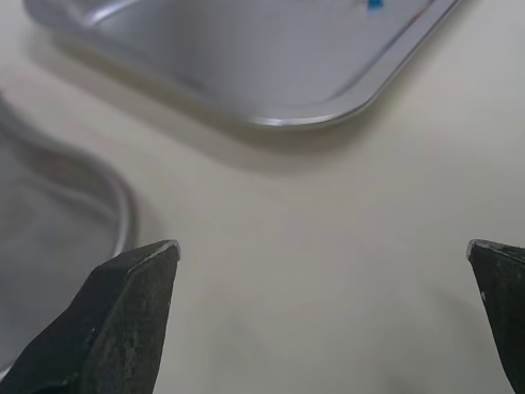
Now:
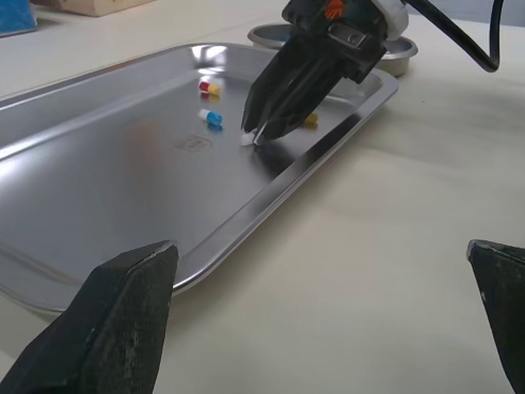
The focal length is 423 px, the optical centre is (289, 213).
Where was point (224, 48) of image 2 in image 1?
out of view
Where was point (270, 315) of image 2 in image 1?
[391, 151]
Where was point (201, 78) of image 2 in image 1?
out of view
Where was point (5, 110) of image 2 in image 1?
out of view
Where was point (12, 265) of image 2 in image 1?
[200, 94]
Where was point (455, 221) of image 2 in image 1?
out of view
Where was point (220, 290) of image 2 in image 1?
[348, 130]
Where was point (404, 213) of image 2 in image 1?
[504, 76]
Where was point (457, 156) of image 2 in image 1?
out of view
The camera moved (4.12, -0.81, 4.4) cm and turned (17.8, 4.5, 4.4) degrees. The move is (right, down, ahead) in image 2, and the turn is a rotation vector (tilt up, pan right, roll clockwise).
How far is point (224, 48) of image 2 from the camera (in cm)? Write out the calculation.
Same point in image 1: out of view, so can't triangulate
Depth: about 39.4 cm
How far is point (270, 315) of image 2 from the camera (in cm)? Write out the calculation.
Same point in image 1: (391, 151)
Lens distortion: small
With the camera's turn undone = (391, 151) rotated by (-17.8, -4.5, -4.4) degrees = (356, 277)
Disparity in x = 356 - 270 = 86 px
Pixels from centre = 356 - 289 = 67 px
Depth = (focal length * move right - pixels from centre * move ahead) / disparity = (423 * 4.12 - 67 * 4.4) / 86 = (1742.76 - 294.8) / 86 = 1447.96 / 86 = 16.8 cm
